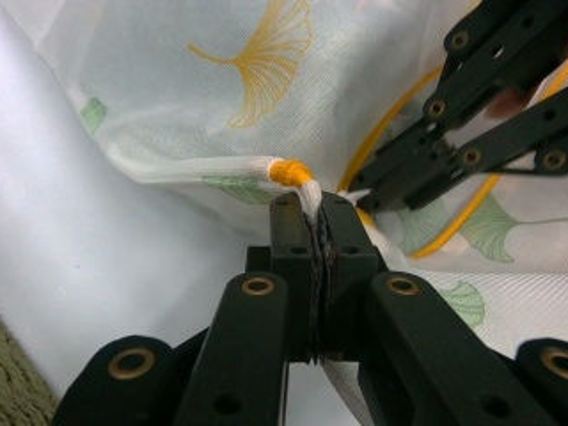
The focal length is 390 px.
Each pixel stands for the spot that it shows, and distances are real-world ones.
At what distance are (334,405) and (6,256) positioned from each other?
0.200m

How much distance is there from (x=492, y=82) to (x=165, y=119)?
0.128 metres

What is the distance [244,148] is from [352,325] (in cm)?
8.6

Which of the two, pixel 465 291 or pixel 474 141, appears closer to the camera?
pixel 474 141

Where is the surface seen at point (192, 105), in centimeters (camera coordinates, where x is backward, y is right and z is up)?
(-16.5, -4.0, 4.7)

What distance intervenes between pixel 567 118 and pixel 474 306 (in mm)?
110

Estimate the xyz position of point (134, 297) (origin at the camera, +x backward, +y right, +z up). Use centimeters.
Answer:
(-20.7, -8.2, -4.6)

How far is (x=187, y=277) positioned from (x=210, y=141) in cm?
9.0

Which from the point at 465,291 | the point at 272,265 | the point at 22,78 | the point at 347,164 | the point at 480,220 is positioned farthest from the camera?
the point at 22,78

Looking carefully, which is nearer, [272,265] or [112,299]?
[272,265]

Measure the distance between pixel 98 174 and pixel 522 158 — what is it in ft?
0.737

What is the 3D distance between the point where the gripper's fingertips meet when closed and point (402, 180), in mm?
46

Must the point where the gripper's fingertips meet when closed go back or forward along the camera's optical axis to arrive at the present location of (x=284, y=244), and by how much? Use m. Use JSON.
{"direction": "back", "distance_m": 0.029}

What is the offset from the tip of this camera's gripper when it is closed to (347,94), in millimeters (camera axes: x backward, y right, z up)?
(-31, 17, 50)

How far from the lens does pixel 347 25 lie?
13.9 cm

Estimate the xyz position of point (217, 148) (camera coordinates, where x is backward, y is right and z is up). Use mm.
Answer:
(-151, -26, 26)

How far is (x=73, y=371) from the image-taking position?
0.623ft

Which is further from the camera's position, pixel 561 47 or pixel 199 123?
pixel 199 123

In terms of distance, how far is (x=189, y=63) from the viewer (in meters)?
0.166

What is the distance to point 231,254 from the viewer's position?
216 millimetres

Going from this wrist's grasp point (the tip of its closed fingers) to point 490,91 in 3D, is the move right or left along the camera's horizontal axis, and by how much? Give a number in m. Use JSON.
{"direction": "right", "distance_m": 0.060}

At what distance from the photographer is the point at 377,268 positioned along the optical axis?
7.9cm

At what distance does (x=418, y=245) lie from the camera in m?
0.212

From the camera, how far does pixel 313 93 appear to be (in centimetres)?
14.2

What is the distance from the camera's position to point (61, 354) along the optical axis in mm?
193

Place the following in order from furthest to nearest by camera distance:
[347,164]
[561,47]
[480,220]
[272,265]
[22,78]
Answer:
[22,78], [480,220], [347,164], [561,47], [272,265]

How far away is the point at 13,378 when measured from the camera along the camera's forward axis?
166mm
